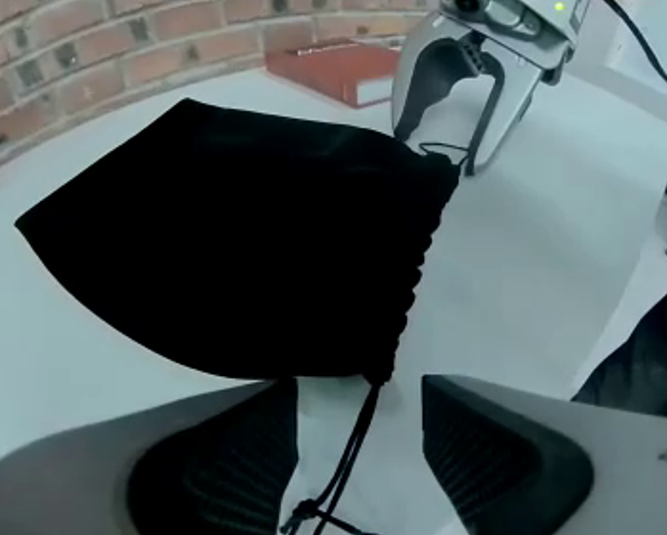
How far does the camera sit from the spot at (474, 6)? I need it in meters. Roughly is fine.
Close to 0.14 meters.
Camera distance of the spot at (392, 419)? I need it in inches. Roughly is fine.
The spot at (392, 419) sits about 4 inches away.
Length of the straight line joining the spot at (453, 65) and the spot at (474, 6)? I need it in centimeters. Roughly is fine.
About 6 centimeters apart.
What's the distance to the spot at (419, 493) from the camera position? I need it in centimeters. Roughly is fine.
Its depth is about 9 centimeters.
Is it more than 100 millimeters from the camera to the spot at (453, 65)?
yes
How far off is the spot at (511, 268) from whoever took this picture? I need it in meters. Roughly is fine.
It's roughly 0.16 meters from the lens.
